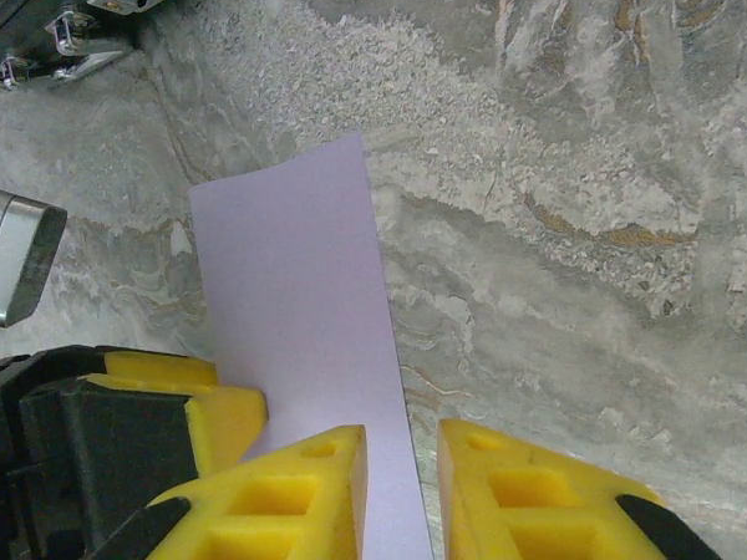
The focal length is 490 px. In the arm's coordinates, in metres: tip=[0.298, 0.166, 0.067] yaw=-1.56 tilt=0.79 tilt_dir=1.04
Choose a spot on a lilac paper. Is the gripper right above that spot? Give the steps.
Lilac paper: pixel (286, 230)
Spot straight below the gripper: (526, 379)
Error right in the picture ≈ -0.100 m
Error up in the picture ≈ 0.042 m
Picture right, in the arm's axes = (cos(yaw), sin(yaw)) = (cos(-1.56), sin(-1.56)) = (0.011, -1.000)
Picture up, in the arm's axes = (-sin(yaw), cos(yaw)) = (1.000, 0.011)
Move = error right × picture right + error up × picture up = -0.100 × (0.011, -1.000) + 0.042 × (1.000, 0.011) = (0.041, 0.100) m
Target = tip + move = (0.298, 0.166) + (0.041, 0.100) = (0.339, 0.266) m
Distance to move = √(0.041² + 0.100²) = 0.108 m
Lined up (within 0.02 m)? 0.108 ≥ 0.02, so no
